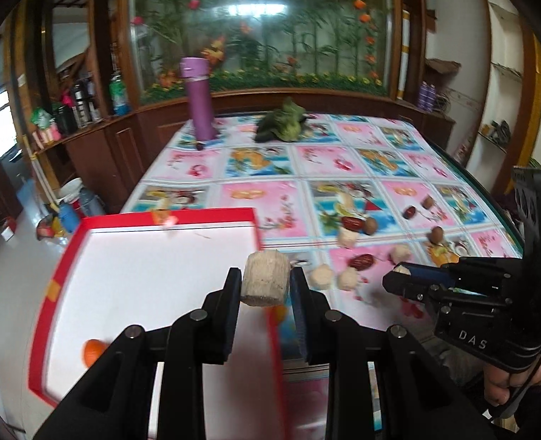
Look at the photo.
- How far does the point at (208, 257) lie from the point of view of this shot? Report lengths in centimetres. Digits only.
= 24.4
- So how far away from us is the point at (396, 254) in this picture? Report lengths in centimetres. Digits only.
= 22.8
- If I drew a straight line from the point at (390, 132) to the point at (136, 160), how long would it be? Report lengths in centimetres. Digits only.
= 151.0
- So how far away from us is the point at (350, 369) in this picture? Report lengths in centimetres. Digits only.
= 5.1
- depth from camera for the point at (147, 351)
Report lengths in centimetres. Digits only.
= 5.9
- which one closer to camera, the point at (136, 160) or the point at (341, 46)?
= point at (341, 46)
